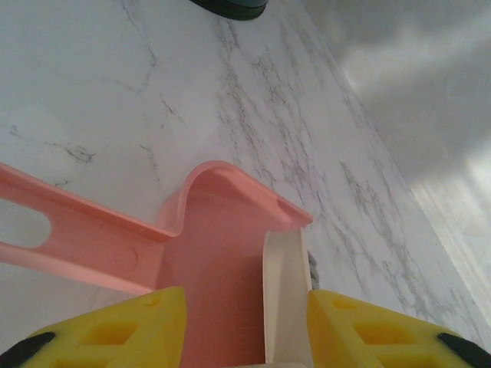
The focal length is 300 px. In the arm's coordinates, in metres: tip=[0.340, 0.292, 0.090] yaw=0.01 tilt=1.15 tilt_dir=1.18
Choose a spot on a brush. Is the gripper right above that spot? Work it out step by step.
Brush: at (288, 284)
Going straight down, the gripper lands at: (144, 327)
Offset right in the image ~ 0.054 m
Offset up in the image ~ 0.021 m
Image right, in the arm's axes = (cos(yaw), sin(yaw)) = (cos(0.01), sin(0.01)) = (1.000, 0.010)
Image up, in the arm's axes = (-sin(yaw), cos(yaw)) = (-0.010, 1.000)
Move = offset right * image right + offset up * image up = 0.054 * (1.000, 0.010) + 0.021 * (-0.010, 1.000) = (0.054, 0.022) m
Target = tip + move = (0.340, 0.292) + (0.054, 0.022) = (0.394, 0.314) m
Distance to move = sqrt(0.054**2 + 0.022**2) = 0.058 m
Lined up (within 0.02 m)? 0.058 >= 0.02, so no
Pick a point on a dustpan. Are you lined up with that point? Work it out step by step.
Dustpan: at (215, 230)
Going straight down, the gripper lands at: (144, 327)
Offset right in the image ~ 0.034 m
Offset up in the image ~ 0.059 m
Image right, in the arm's axes = (cos(yaw), sin(yaw)) = (cos(0.01), sin(0.01)) = (1.000, 0.010)
Image up, in the arm's axes = (-sin(yaw), cos(yaw)) = (-0.010, 1.000)
Move = offset right * image right + offset up * image up = 0.034 * (1.000, 0.010) + 0.059 * (-0.010, 1.000) = (0.033, 0.059) m
Target = tip + move = (0.340, 0.292) + (0.033, 0.059) = (0.373, 0.351) m
Distance to move = sqrt(0.033**2 + 0.059**2) = 0.068 m
Lined up (within 0.02 m)? 0.068 >= 0.02, so no
